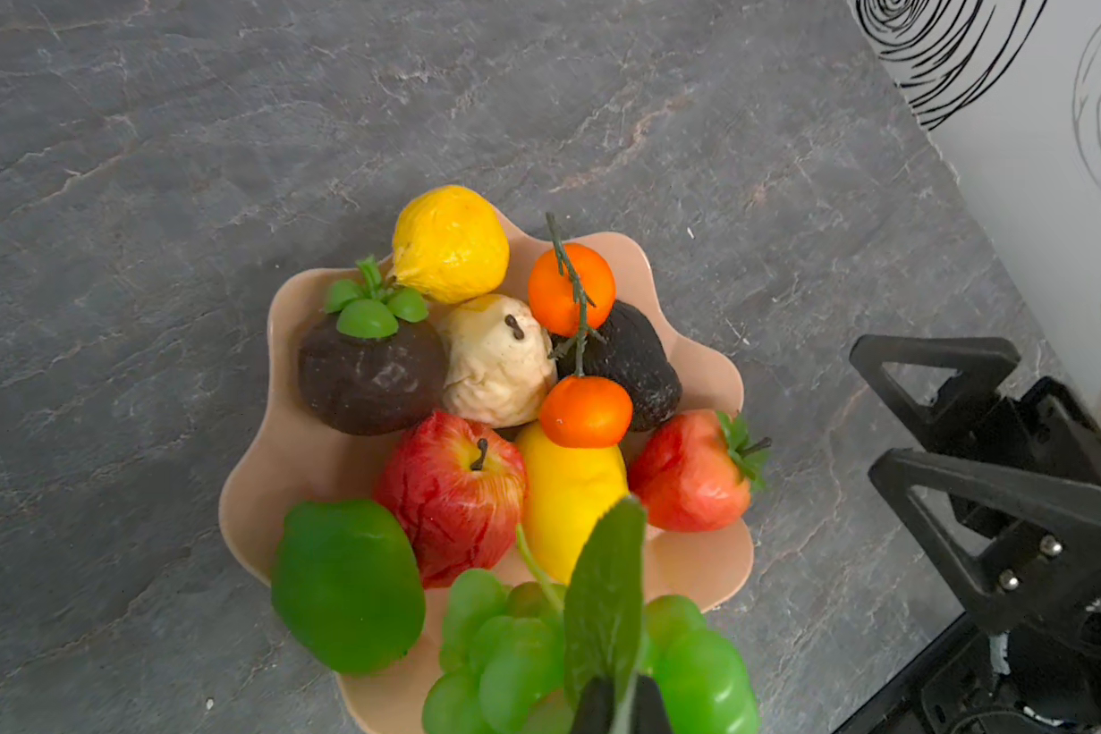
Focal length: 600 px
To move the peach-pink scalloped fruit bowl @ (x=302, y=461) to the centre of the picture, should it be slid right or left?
right
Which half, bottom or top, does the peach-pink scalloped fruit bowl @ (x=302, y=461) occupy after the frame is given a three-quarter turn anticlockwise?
top
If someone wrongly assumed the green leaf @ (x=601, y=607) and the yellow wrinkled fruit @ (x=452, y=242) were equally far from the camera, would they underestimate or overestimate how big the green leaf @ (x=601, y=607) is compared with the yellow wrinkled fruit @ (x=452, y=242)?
overestimate
